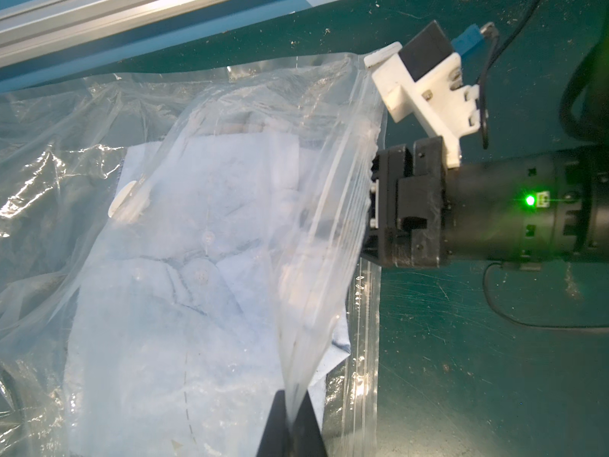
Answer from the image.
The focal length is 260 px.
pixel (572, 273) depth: 0.25 m.
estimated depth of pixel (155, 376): 0.22 m.
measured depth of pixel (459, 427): 0.23 m.
